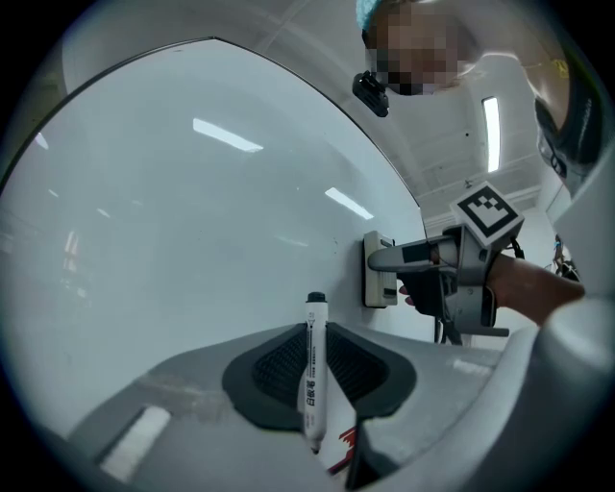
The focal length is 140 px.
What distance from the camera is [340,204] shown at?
21.9cm

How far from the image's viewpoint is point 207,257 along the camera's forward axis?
0.096m

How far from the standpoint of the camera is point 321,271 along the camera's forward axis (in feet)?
0.533

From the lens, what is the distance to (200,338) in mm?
78

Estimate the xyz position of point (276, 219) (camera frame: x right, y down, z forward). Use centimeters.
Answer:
(-3.2, -2.8, 14.3)

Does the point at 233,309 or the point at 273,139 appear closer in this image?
the point at 233,309

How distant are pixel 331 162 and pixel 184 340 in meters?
0.299

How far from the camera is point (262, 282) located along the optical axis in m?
0.118

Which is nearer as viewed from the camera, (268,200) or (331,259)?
(268,200)

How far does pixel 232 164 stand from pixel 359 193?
0.768 feet

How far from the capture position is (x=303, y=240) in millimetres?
157

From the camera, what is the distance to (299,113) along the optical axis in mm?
221

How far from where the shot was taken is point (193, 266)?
3.40 inches

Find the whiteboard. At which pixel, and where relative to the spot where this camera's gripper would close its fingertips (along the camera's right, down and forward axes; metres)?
[173,240], offset (-0.103, -0.058, -0.030)

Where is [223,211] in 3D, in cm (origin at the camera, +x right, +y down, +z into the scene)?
(-7.2, -3.0, 11.1)

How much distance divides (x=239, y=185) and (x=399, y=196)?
560 millimetres

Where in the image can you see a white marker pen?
(314, 370)

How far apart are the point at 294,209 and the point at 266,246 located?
0.189 feet

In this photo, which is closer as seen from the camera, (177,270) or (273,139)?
(177,270)
